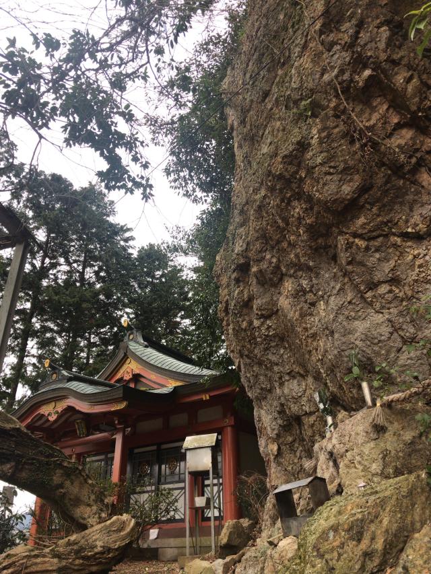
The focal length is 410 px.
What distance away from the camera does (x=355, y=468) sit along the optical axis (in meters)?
3.37

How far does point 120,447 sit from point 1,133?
8.00 metres

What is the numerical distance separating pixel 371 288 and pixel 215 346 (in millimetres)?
5279

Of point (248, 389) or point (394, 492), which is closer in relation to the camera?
point (394, 492)

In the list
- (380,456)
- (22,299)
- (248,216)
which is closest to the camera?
(380,456)

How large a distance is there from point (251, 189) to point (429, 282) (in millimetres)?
3055

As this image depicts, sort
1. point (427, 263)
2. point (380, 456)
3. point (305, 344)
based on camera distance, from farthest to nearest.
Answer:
point (305, 344)
point (427, 263)
point (380, 456)

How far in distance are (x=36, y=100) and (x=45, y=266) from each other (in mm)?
18107

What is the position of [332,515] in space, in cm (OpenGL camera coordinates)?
(80, -156, -280)

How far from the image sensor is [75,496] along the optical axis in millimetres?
4676

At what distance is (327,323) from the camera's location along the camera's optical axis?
479cm

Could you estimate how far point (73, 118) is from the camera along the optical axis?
4.73 meters

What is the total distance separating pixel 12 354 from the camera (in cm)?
1827

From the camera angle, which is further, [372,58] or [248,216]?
[248,216]

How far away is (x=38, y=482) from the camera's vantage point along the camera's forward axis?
448cm

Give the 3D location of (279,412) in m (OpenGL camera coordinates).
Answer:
(0.95, -1.85, -6.00)

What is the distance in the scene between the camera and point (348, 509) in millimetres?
2760

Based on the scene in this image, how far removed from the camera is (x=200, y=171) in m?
13.6

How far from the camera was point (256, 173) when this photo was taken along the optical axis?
6.11 m

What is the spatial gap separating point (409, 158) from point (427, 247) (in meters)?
1.02

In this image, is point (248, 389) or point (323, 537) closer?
point (323, 537)

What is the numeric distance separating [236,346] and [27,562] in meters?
3.93

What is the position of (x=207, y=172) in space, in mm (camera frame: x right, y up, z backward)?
(-257, 3800, -13547)
